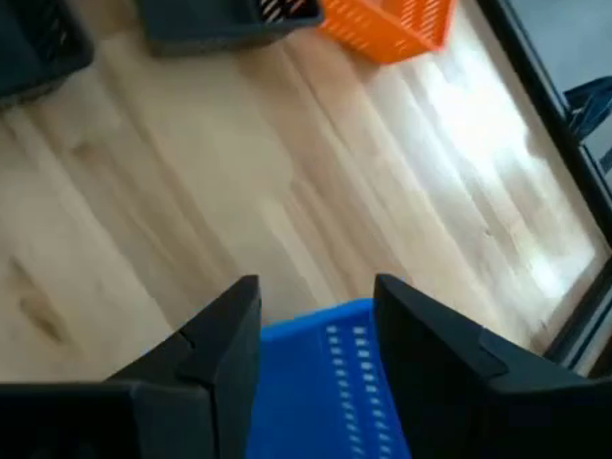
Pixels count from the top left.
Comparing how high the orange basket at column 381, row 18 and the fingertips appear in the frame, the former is higher.
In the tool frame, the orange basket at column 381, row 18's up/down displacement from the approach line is 8.0 cm up.
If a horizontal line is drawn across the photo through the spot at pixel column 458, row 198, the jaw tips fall below it.
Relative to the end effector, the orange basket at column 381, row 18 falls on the right.
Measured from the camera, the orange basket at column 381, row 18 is 29.7 cm away.
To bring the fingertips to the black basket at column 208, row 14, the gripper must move 6.0 cm left, 8.3 cm up and 23.4 cm forward.
